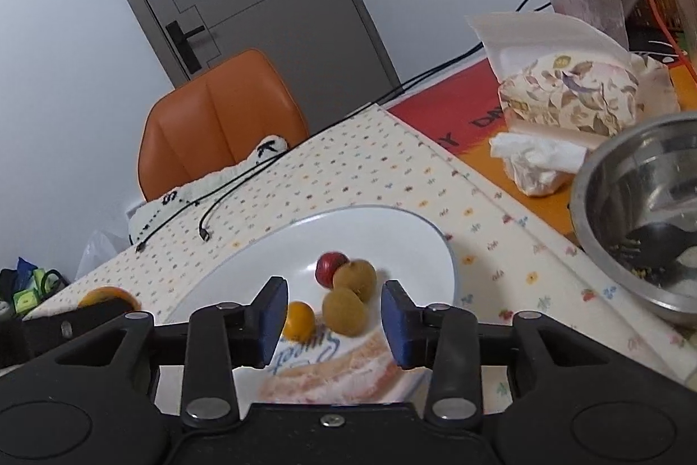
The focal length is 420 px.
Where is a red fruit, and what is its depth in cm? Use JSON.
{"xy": [331, 261], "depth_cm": 27.1}
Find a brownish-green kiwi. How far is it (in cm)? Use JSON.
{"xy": [343, 309], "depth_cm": 23.2}
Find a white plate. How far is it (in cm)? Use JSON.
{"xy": [406, 248], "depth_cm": 25.0}
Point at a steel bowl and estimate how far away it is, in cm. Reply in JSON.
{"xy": [686, 169], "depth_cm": 17.3}
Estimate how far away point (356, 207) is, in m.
0.29
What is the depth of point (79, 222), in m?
1.72
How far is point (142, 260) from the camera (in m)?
0.52
